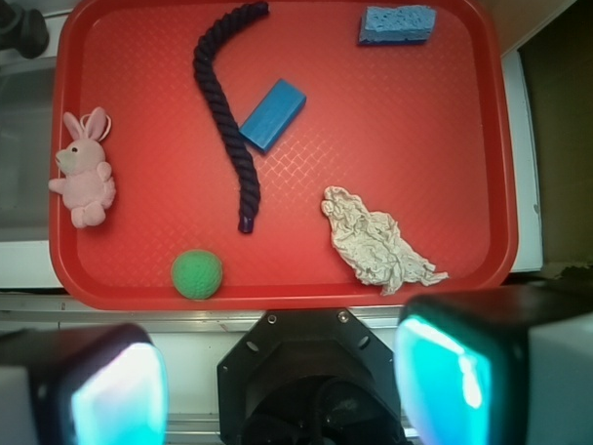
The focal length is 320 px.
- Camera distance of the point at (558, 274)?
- approximately 28.8 cm
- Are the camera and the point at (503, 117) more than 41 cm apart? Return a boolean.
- false
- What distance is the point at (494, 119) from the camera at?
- approximately 29.0 cm
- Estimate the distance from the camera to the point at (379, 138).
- approximately 29.2 cm
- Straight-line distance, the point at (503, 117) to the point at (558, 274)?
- approximately 15.4 cm
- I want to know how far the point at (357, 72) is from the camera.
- approximately 29.6 cm
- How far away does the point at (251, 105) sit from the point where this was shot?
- approximately 28.5 cm
